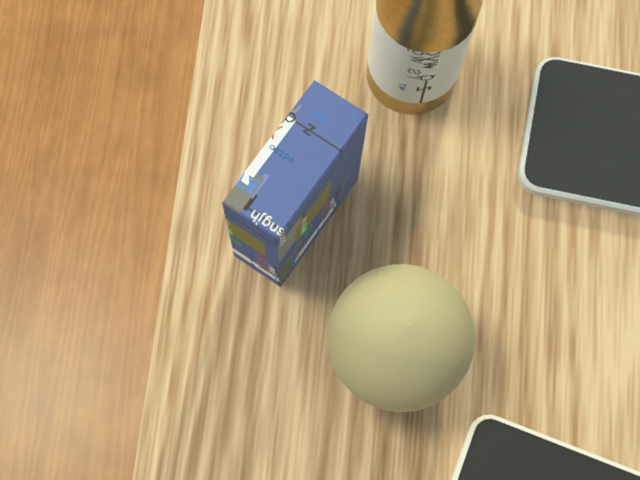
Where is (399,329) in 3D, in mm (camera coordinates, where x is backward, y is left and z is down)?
(-436, -34, 38)

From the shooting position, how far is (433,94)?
515mm

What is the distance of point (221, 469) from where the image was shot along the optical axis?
483 mm

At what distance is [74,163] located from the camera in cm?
128.3

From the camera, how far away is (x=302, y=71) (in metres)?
0.542

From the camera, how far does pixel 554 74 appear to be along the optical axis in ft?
1.756

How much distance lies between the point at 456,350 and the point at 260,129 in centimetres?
16.3

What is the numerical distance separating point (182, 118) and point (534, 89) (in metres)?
0.823

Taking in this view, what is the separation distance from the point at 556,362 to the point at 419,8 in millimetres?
183

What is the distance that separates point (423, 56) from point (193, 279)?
0.508 ft

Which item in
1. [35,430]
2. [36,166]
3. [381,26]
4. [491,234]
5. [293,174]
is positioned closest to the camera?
[293,174]

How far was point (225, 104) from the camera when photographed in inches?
21.09

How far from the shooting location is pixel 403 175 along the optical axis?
527mm

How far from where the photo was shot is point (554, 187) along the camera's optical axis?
1.698 feet

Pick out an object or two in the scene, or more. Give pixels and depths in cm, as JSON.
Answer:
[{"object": "ball", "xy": [401, 338], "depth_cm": 43.6}]

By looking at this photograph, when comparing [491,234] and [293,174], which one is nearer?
[293,174]

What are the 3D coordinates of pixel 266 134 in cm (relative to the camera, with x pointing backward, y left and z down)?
(-53.1, 2.7, -5.4)

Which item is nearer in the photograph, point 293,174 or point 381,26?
point 293,174
